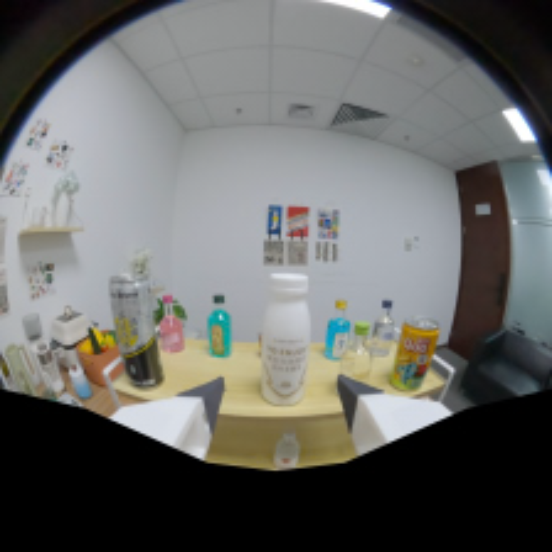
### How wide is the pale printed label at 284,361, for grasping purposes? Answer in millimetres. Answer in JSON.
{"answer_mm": 42}

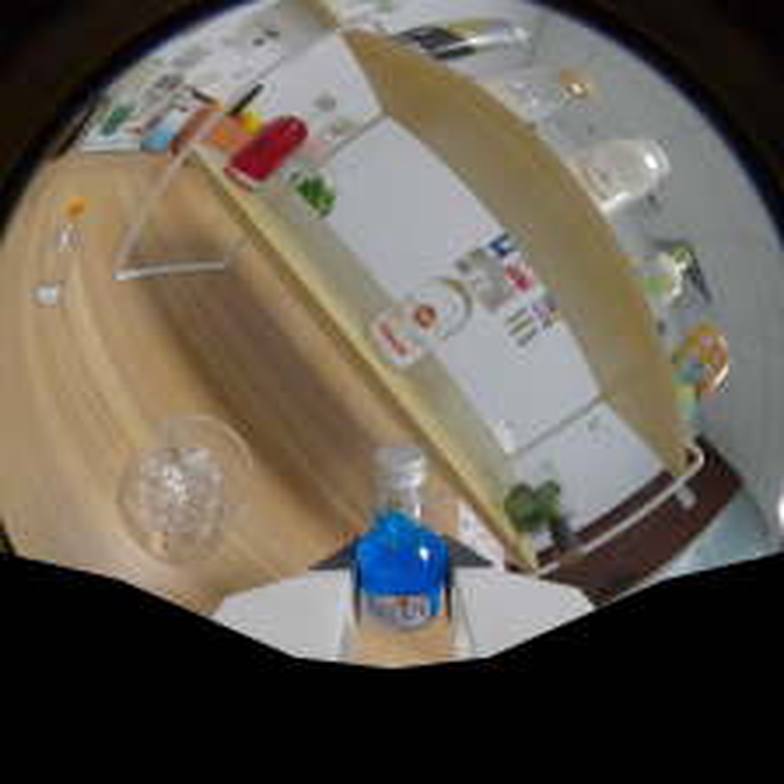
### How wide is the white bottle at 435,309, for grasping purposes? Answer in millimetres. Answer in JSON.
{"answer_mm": 35}

